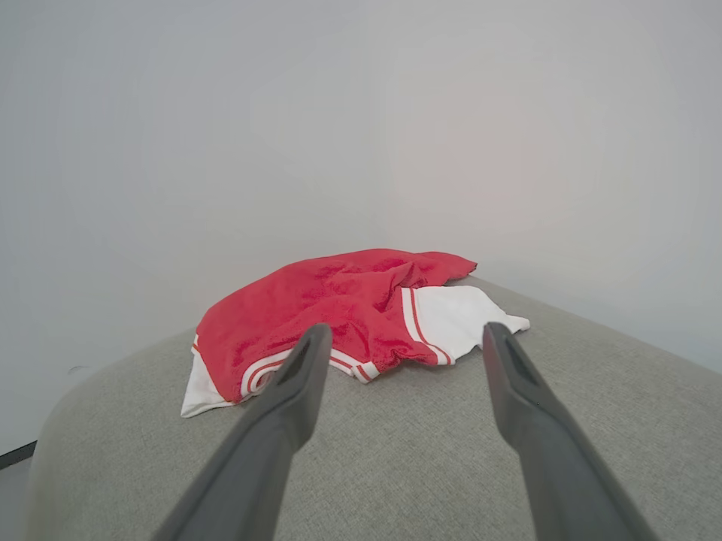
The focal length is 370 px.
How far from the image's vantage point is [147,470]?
0.287 metres

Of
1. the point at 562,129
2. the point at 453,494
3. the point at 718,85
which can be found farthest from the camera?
the point at 562,129

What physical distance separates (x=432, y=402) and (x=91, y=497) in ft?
0.851

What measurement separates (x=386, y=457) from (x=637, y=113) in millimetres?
423

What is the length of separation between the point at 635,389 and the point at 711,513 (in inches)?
4.03

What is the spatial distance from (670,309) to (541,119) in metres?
0.279

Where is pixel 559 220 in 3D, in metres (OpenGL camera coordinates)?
(0.269, 0.068, -0.478)

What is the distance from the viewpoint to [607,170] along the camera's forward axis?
40.9 centimetres

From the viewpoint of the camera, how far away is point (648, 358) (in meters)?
0.306

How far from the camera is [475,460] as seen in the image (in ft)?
0.782

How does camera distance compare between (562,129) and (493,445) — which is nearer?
(493,445)

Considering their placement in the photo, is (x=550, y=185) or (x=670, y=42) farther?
(x=550, y=185)

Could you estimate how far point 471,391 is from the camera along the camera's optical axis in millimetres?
292

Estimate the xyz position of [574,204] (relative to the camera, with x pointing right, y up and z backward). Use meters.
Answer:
(0.277, 0.086, -0.454)

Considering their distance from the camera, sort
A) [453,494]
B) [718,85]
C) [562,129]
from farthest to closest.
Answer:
1. [562,129]
2. [718,85]
3. [453,494]

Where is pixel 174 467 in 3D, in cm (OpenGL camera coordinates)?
(-13.6, -14.4, -27.9)

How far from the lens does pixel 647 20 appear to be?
33.3cm

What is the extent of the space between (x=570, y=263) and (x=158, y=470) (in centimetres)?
50.1

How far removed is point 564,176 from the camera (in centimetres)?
45.5

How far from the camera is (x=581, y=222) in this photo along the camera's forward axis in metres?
0.453

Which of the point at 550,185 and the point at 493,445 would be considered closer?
the point at 493,445

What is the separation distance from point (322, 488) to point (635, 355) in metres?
0.291

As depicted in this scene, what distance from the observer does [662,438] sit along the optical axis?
0.760 feet
